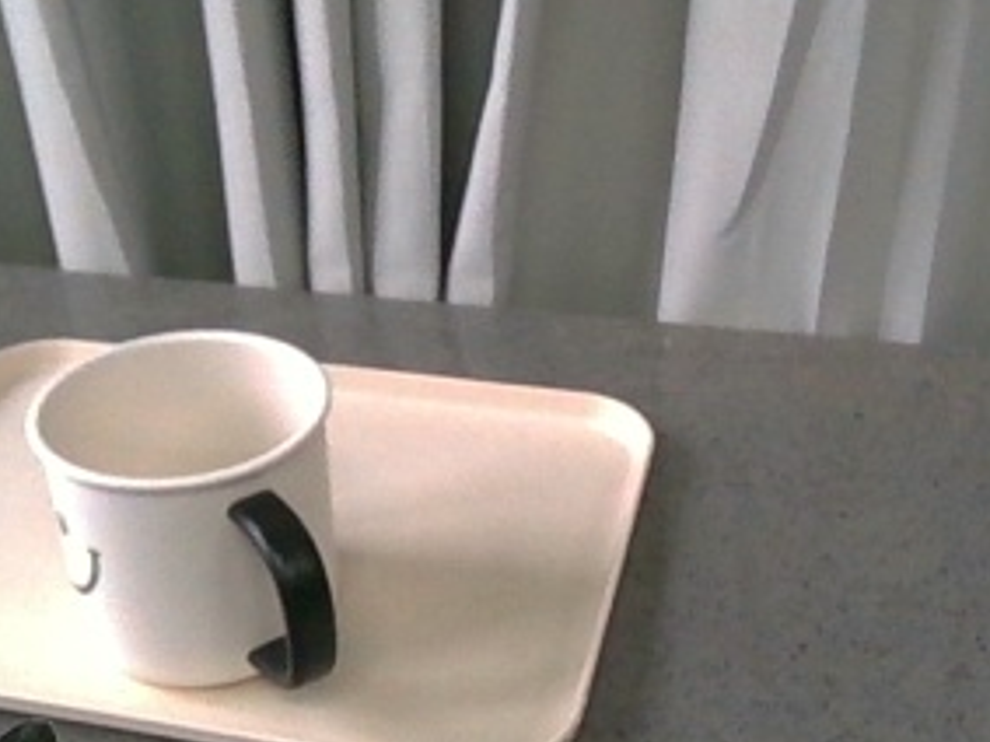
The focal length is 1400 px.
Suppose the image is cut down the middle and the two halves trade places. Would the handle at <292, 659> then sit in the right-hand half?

Yes.

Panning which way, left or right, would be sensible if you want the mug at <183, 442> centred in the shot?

Left.

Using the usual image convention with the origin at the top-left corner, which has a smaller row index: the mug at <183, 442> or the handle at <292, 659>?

The mug.

